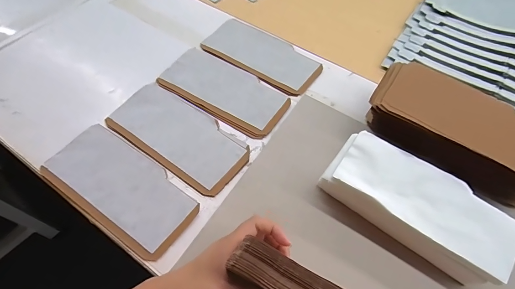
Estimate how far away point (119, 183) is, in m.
0.42
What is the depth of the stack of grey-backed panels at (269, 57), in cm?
57.2
